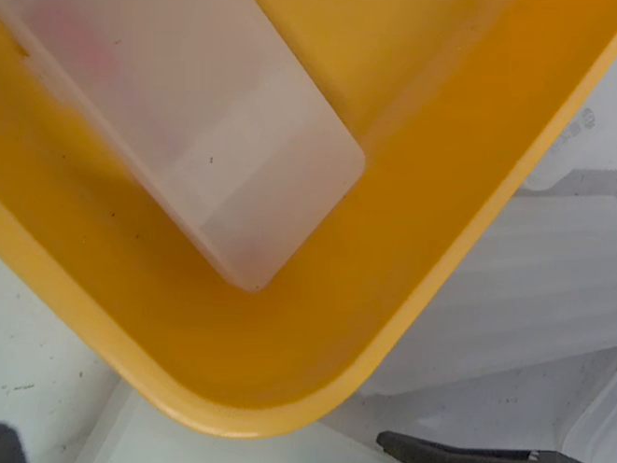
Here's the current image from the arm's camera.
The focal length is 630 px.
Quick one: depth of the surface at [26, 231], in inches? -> ~6.1 inches.
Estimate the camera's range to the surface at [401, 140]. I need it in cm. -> ~27.1 centimetres.
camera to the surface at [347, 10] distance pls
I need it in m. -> ~0.266 metres.
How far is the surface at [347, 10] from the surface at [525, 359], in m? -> ~0.196 metres.
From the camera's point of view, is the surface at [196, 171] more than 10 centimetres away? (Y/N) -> Y.
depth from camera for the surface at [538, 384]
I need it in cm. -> ~34.8 centimetres.
